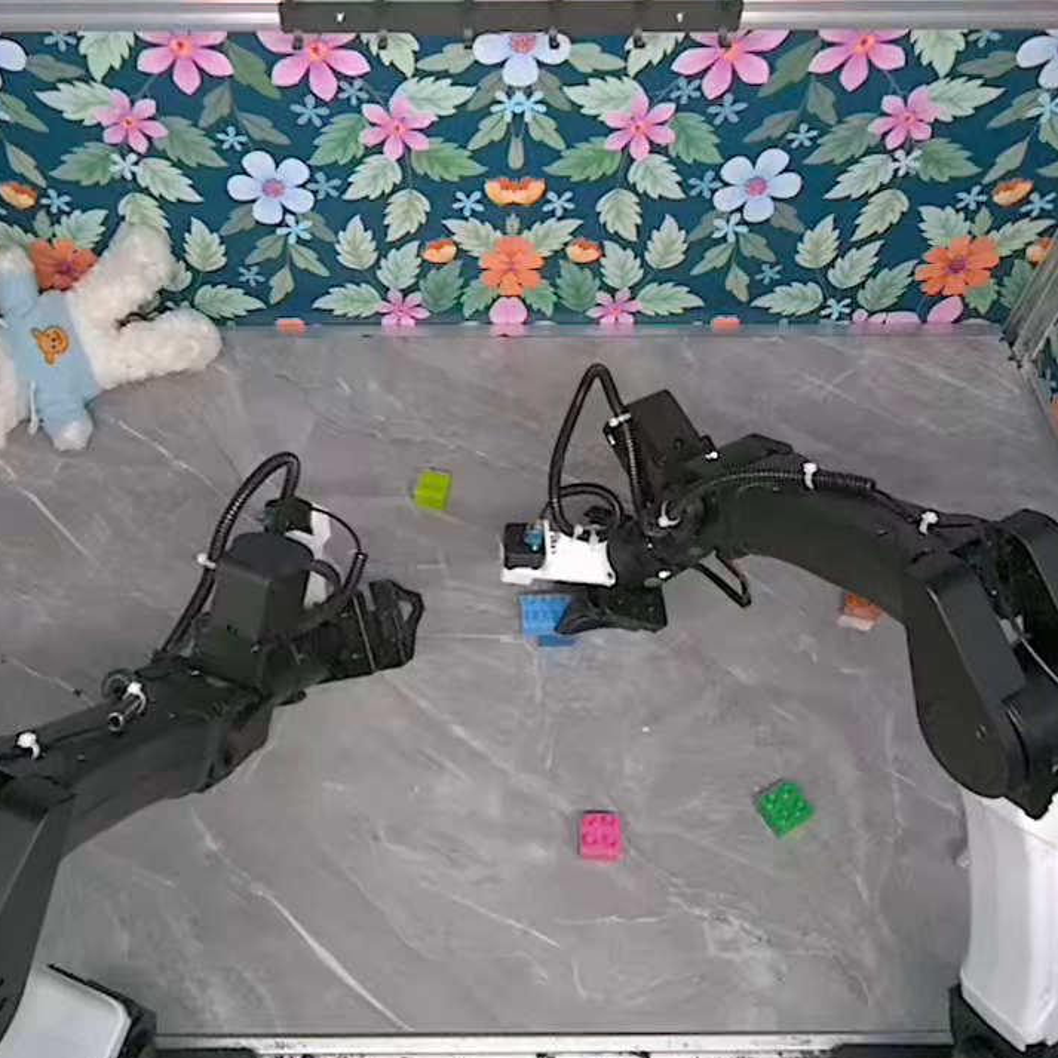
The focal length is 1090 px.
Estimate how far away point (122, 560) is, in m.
1.04
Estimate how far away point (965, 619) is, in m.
0.55
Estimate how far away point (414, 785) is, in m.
0.90
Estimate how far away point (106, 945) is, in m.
0.82
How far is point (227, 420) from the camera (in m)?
1.15
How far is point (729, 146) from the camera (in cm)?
109.1
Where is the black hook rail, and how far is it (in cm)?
(309, 9), 93.0 cm
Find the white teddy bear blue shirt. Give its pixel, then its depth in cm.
(45, 353), 109.7 cm
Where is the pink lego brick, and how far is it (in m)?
(598, 830), 0.859 m
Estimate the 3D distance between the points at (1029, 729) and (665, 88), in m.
0.69
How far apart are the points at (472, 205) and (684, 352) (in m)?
0.29
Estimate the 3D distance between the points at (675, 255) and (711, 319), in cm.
10.6
